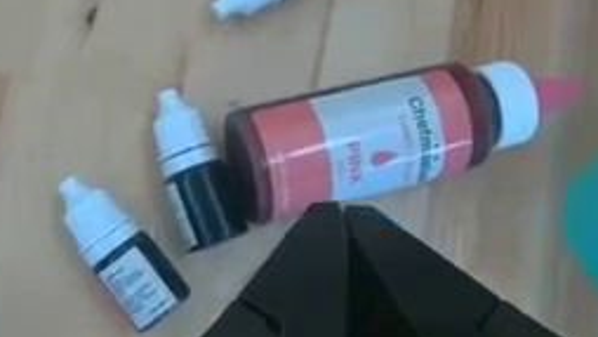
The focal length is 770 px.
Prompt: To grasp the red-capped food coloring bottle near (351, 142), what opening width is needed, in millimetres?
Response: 32 millimetres

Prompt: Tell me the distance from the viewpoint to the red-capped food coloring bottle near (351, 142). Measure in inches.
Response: 8.6 inches

